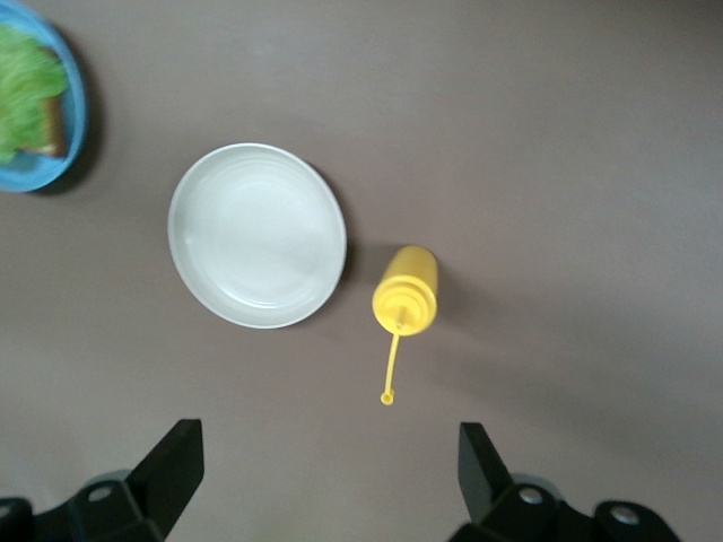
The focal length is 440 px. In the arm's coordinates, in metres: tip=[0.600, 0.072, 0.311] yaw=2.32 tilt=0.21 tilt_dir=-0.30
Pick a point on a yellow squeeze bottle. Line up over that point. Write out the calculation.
Yellow squeeze bottle: at (404, 294)
Going straight down, the gripper lands at: (387, 308)
Offset right in the picture ≈ 0.012 m
Offset up in the picture ≈ 0.011 m
Picture right, in the arm's axes = (cos(yaw), sin(yaw)) = (cos(2.32), sin(2.32)) = (-0.681, 0.732)
Picture up, in the arm's axes = (-sin(yaw), cos(yaw)) = (-0.732, -0.681)
Move = offset right × picture right + offset up × picture up = 0.012 × (-0.681, 0.732) + 0.011 × (-0.732, -0.681) = (-0.016, 0.001) m
Target = tip + move = (0.600, 0.072) + (-0.016, 0.001) = (0.584, 0.073) m
Distance to move = √((-0.016)² + 0.001²) = 0.016 m
Lined up before the move (within 0.02 m)? 0.016 < 0.02, so yes
